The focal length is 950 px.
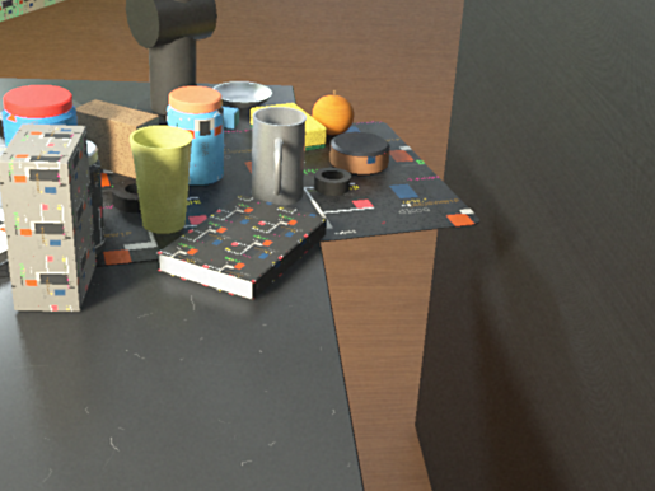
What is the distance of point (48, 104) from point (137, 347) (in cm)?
37.8

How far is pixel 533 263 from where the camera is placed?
125.1cm

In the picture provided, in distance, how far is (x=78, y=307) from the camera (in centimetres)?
99.6

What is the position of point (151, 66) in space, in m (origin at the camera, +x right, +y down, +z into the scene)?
(-0.253, -0.258, 1.379)

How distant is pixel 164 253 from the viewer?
1.067 meters

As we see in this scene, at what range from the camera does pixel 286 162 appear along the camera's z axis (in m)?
1.210

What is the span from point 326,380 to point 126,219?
1.303ft

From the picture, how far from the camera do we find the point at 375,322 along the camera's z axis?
7.932ft

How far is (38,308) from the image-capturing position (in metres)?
0.995

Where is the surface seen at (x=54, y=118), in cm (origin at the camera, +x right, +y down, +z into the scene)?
(-33.2, -15.4, 117.4)

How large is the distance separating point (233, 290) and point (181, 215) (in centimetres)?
16.0

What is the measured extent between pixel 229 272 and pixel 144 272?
107 millimetres

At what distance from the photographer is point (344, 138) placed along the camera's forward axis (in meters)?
1.360

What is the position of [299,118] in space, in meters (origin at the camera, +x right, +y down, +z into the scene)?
(-0.036, -0.165, 1.235)

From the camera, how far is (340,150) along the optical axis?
4.350ft

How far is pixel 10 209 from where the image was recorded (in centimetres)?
94.0
